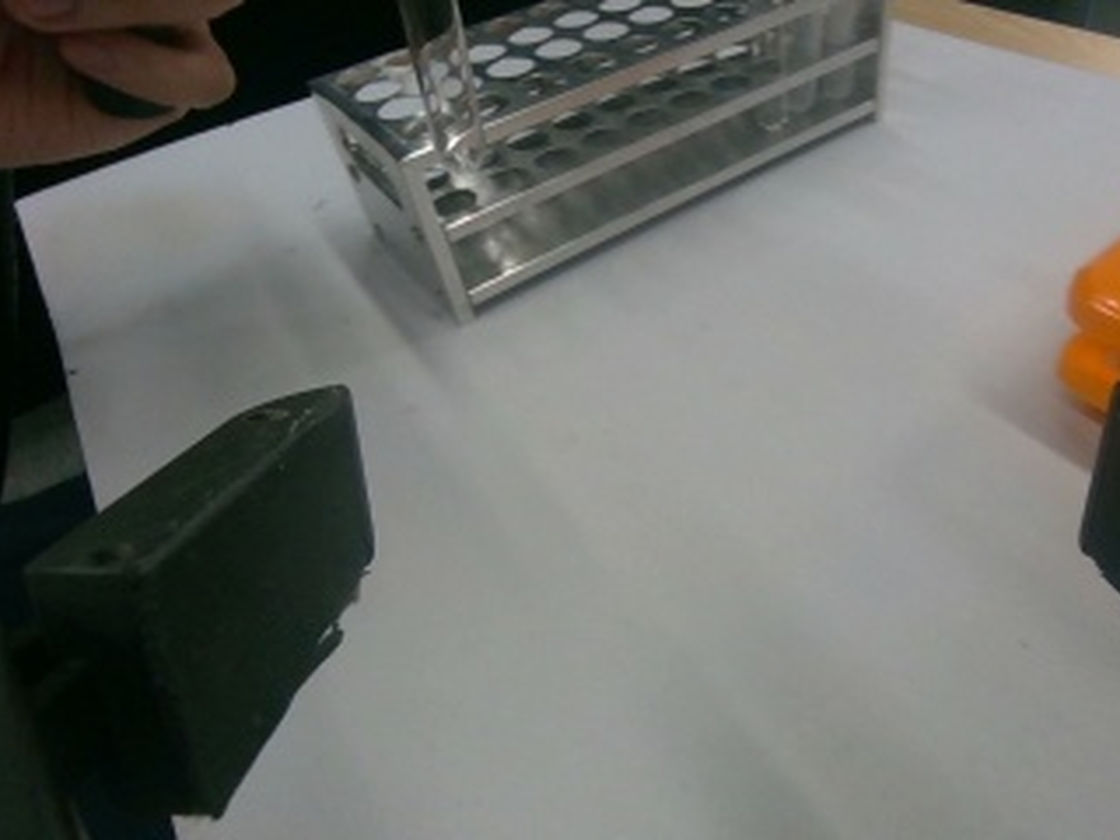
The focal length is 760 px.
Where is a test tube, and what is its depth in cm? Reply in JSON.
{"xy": [439, 71], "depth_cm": 27.8}
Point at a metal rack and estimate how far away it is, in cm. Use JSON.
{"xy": [631, 99], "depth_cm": 32.0}
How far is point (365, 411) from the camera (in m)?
0.277
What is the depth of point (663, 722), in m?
0.186
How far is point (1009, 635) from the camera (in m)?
0.193
